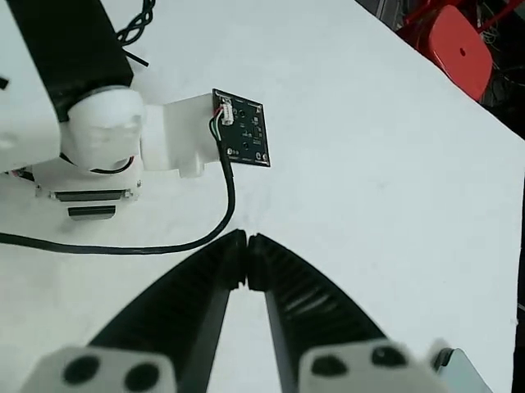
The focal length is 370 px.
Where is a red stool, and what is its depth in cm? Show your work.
Position in the image: (444, 36)
Edges: (422, 17), (490, 75)
Span in the image = √((490 − 422)² + (75 − 17)²) = 89 px
Actual span ≈ 29.0 cm
Distance = focal length × actual span / span in the image = 370 × 29.0 / 89 = 120.6 cm
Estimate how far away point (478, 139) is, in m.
0.508
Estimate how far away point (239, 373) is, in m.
0.301
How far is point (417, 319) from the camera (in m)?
0.396
